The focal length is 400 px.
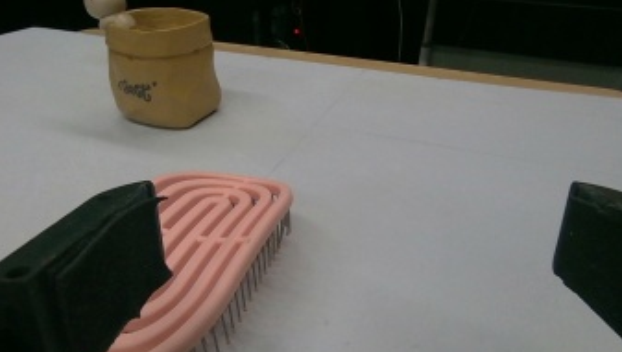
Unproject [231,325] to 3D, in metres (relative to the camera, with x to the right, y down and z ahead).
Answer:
(-0.033, 0.063, 0.167)

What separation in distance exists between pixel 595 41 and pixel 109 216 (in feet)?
5.721

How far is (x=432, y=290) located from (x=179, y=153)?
0.643 feet

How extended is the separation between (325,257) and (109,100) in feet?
0.915

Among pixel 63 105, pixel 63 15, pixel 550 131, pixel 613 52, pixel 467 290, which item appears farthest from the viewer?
pixel 613 52

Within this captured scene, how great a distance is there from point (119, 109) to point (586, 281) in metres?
0.342

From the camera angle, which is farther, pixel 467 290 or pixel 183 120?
pixel 183 120

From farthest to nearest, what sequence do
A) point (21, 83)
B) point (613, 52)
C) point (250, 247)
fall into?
point (613, 52), point (21, 83), point (250, 247)

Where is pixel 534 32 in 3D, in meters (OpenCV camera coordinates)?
(0.828, -0.533, 1.461)

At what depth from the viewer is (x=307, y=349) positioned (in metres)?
0.158

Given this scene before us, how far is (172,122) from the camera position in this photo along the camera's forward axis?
31.5 centimetres

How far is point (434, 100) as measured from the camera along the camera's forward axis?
1.197ft

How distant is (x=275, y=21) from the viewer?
1942 mm

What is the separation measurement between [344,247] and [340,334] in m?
0.051

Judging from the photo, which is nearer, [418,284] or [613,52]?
[418,284]

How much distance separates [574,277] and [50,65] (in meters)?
0.532

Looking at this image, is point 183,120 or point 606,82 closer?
point 183,120

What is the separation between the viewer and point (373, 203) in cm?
23.6

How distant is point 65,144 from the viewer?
0.302 m

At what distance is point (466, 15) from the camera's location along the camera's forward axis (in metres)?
1.534

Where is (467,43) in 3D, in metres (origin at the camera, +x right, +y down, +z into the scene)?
(0.625, -0.528, 1.581)

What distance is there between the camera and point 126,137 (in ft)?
1.022

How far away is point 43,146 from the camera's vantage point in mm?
299
